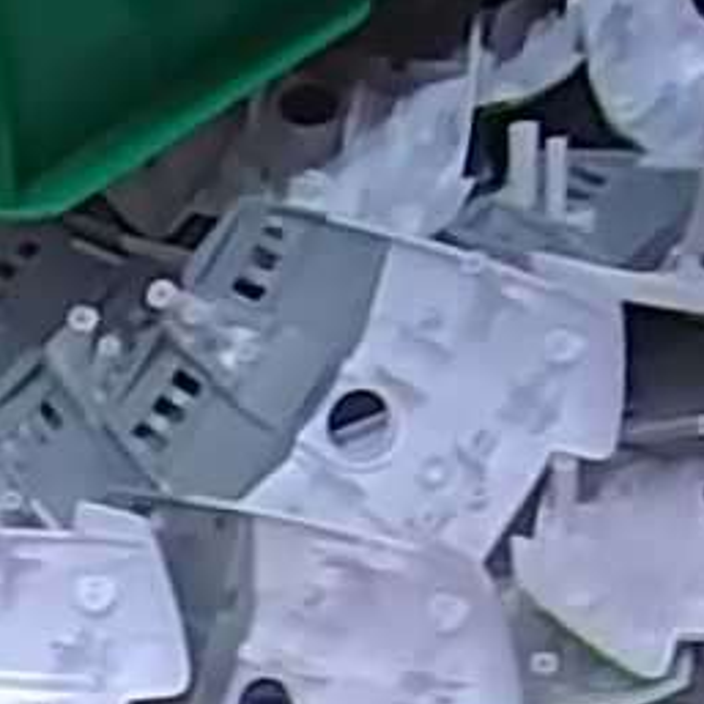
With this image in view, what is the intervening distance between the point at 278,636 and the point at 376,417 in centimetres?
6.8

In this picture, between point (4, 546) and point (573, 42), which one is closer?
point (4, 546)

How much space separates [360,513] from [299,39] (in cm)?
10.9

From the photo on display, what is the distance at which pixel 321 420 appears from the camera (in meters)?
0.404

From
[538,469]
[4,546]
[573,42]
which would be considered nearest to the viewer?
[4,546]

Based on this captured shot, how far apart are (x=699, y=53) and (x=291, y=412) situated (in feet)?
0.525

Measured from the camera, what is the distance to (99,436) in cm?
41.0

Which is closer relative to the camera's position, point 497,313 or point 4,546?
point 4,546

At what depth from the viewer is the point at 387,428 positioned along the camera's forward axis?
0.400 metres

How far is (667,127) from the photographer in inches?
18.14

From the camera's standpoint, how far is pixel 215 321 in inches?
16.16

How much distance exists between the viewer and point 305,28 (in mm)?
397

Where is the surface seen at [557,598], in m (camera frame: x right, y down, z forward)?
(0.045, 0.054, 0.372)

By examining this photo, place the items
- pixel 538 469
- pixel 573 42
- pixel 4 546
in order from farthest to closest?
pixel 573 42, pixel 538 469, pixel 4 546

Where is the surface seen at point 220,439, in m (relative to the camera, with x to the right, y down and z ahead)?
(-0.032, 0.021, 0.406)

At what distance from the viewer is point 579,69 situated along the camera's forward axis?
1.515 ft

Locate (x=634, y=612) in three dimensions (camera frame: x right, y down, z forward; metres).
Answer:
(0.063, 0.058, 0.374)

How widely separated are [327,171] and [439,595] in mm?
153

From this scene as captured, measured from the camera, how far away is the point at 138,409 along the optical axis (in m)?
0.412

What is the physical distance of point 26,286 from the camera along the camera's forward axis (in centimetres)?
45.2

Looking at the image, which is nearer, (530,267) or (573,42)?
(530,267)

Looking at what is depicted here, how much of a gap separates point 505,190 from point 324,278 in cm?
4.9

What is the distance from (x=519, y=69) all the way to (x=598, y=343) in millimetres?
124
